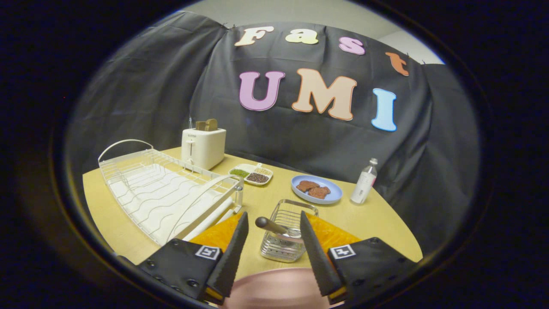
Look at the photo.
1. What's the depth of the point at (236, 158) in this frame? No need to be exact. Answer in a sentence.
I'd estimate 0.78 m.
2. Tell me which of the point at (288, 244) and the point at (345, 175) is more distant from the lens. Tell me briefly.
Farther: the point at (345, 175)
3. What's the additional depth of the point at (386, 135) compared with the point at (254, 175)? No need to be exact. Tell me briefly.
Estimated 0.08 m.
